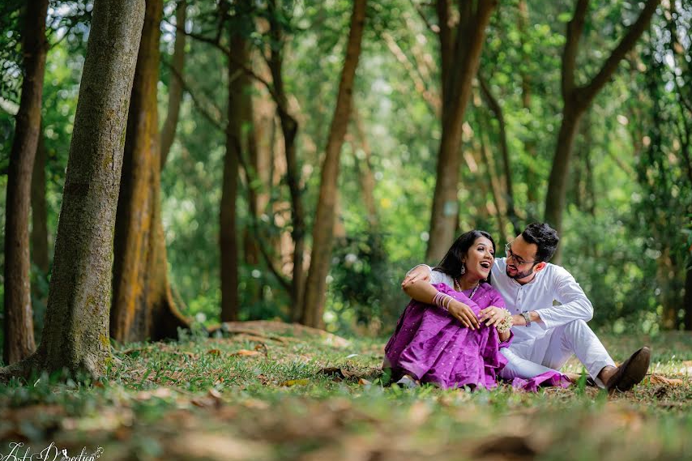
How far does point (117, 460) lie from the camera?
2536mm

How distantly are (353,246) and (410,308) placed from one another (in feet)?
25.9

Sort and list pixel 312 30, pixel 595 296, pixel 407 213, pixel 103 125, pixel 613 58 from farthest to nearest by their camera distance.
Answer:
pixel 407 213 → pixel 312 30 → pixel 595 296 → pixel 613 58 → pixel 103 125

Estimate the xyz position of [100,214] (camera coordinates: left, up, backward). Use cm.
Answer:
(157, 10, -495)

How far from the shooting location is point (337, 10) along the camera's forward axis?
14.9 metres

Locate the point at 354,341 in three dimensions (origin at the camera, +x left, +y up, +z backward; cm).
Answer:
(-11, -137, -951)

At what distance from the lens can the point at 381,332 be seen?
43.4 ft

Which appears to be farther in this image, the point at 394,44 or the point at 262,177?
the point at 394,44

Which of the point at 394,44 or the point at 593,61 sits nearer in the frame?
the point at 593,61

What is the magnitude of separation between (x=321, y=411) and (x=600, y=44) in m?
15.5

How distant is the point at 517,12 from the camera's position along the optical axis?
50.4 ft

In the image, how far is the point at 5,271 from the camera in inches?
292

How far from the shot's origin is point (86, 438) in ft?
9.04

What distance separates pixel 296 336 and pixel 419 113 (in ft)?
47.2

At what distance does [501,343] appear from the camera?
5.41m

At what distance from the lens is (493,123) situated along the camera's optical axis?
16.8 m

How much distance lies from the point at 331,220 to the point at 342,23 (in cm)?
594

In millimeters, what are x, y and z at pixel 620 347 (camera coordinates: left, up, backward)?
(-3251, -1393, -9131)

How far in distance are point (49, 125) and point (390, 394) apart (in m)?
10.00

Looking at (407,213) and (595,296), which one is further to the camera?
(407,213)

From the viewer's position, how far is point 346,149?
873 inches

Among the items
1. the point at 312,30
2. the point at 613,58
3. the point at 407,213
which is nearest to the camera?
the point at 613,58

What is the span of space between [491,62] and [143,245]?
8.66 m
